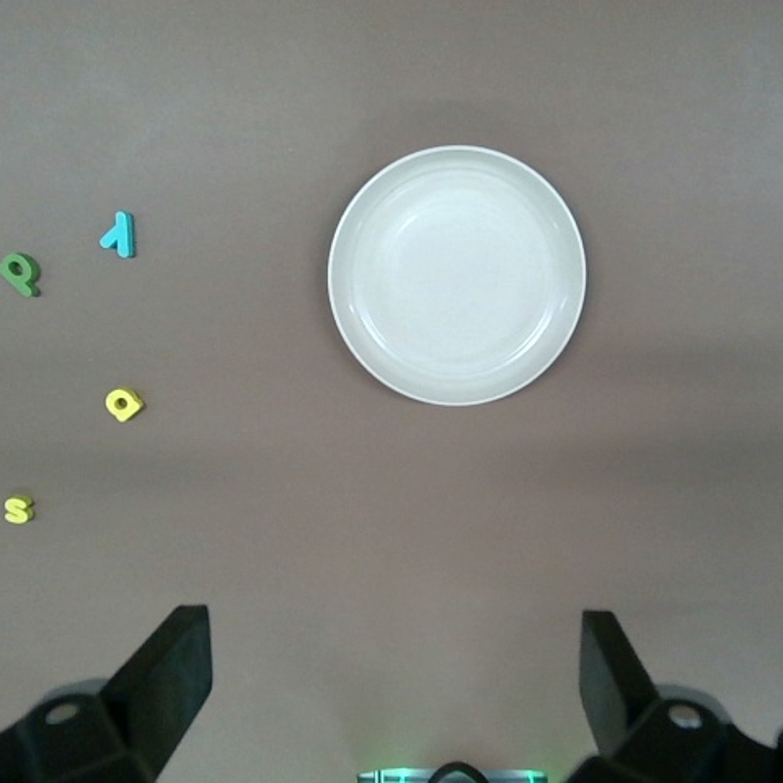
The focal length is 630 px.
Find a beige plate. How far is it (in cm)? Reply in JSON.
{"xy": [457, 274], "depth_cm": 50.5}
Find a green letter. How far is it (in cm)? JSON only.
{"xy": [20, 273], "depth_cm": 50.9}
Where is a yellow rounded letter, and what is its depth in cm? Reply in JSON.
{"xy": [126, 405], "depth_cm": 53.9}
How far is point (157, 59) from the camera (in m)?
0.465
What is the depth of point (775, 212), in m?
0.494
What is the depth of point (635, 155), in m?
0.483
